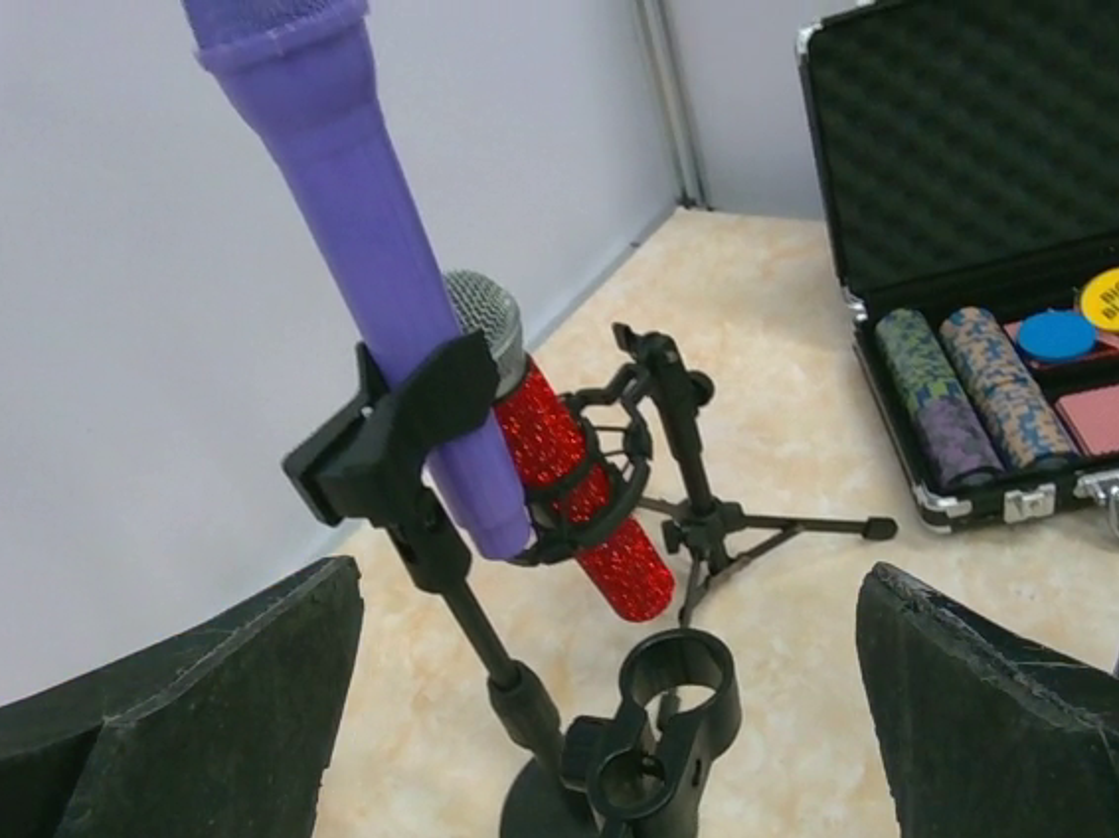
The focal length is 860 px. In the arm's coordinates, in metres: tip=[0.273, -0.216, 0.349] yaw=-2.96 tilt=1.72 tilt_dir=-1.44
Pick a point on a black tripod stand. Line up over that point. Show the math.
Black tripod stand: pixel (704, 518)
Where the gripper would land: (687, 767)
Offset right in the image: about -0.015 m
Offset up in the image: about 0.269 m
Image right, in the arm's axes = (cos(yaw), sin(yaw)) = (cos(-2.96), sin(-2.96)) = (-0.984, -0.181)
Image up, in the arm's axes = (-sin(yaw), cos(yaw)) = (0.181, -0.984)
Move = offset right * image right + offset up * image up = -0.015 * (-0.984, -0.181) + 0.269 * (0.181, -0.984) = (0.063, -0.262) m
Goal = tip + move = (0.273, -0.216) + (0.063, -0.262) = (0.336, -0.478) m
Length of the move = sqrt(0.063^2 + (-0.262)^2) = 0.269 m
Lined up before moving (within 0.02 m)? 0.269 >= 0.02, so no
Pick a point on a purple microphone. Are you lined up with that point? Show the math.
Purple microphone: pixel (285, 54)
Where the gripper would land: (687, 767)
Offset right in the image: about -0.064 m
Offset up in the image: about 0.145 m
Image right, in the arm's axes = (cos(yaw), sin(yaw)) = (cos(-2.96), sin(-2.96)) = (-0.984, -0.181)
Image up, in the arm's axes = (-sin(yaw), cos(yaw)) = (0.181, -0.984)
Move = offset right * image right + offset up * image up = -0.064 * (-0.984, -0.181) + 0.145 * (0.181, -0.984) = (0.089, -0.131) m
Goal = tip + move = (0.273, -0.216) + (0.089, -0.131) = (0.362, -0.347) m
Length of the move = sqrt(0.089^2 + (-0.131)^2) = 0.158 m
Lined up (within 0.02 m)? 0.158 >= 0.02, so no
